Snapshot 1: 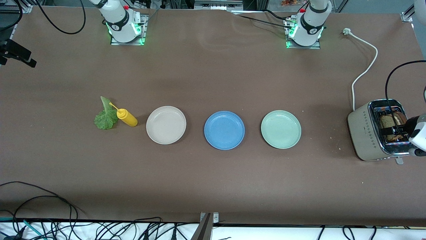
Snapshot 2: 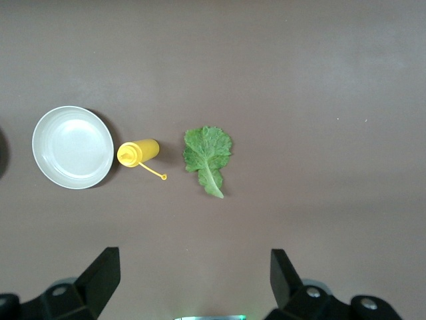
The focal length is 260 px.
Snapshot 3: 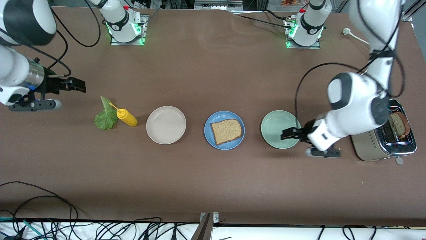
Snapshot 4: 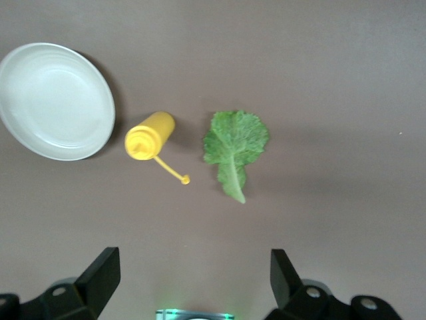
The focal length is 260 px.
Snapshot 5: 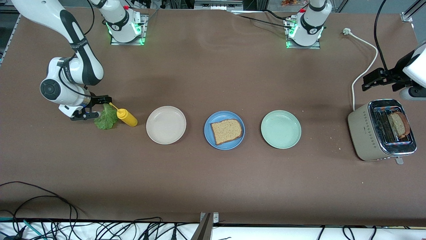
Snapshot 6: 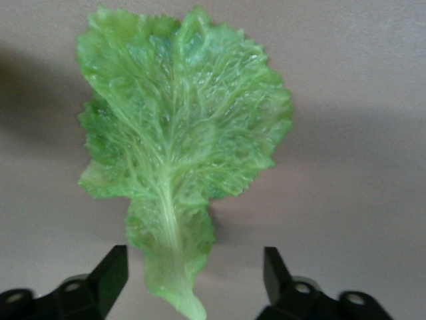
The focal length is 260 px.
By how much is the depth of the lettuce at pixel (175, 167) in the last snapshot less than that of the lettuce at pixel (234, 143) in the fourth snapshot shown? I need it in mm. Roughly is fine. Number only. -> 327
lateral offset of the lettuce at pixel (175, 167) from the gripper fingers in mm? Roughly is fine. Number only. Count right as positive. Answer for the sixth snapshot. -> -10
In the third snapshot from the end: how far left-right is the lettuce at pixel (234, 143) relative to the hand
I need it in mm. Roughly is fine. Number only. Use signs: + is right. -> 50
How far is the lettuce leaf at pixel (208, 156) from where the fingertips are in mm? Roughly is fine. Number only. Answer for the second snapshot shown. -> 440
